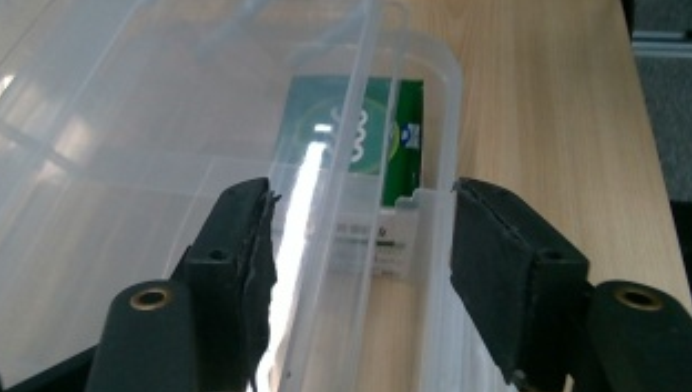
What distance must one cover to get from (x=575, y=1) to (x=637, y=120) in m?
0.131

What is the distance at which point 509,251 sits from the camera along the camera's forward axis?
81mm

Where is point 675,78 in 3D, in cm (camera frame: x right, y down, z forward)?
(74.8, -26.8, 113.9)

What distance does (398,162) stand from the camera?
0.785ft

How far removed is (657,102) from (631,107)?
0.909 m

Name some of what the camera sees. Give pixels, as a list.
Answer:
- packet (364, 133)

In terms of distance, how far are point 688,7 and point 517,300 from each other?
1.542m

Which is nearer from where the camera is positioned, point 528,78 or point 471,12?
point 528,78

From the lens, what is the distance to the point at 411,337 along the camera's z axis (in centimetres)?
27.2

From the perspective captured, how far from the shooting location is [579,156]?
33.1 cm

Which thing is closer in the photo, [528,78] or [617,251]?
[617,251]

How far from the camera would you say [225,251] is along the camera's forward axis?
0.074 metres

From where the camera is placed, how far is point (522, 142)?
13.36 inches

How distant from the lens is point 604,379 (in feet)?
0.220

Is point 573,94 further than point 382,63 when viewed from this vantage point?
Yes

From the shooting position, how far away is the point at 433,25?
1.351 feet

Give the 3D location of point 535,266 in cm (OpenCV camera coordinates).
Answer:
(2.8, 1.1, 7.4)

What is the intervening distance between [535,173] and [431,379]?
0.649 ft
